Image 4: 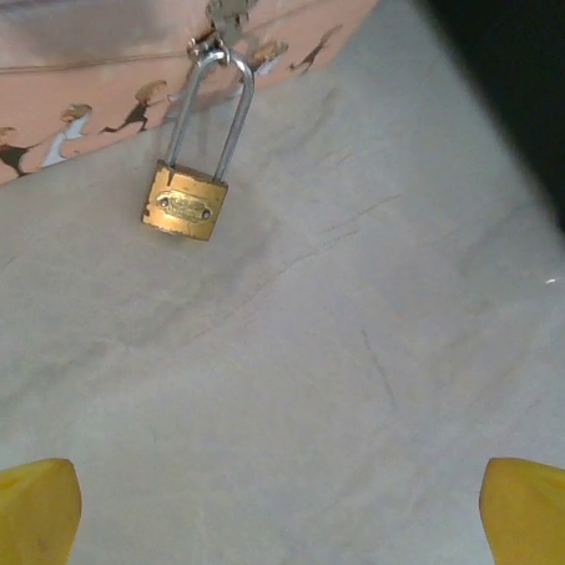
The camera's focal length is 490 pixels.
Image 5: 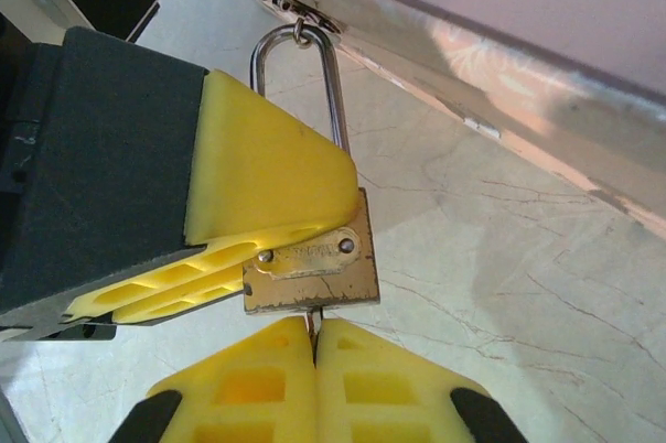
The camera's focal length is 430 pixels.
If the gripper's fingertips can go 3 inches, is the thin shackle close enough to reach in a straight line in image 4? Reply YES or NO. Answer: NO
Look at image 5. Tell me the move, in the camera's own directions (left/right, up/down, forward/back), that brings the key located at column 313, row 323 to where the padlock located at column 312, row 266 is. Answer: 0.0 inches to the left; 0.4 inches up; 0.2 inches forward
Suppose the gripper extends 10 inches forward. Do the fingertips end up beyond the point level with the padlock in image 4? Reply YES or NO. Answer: YES
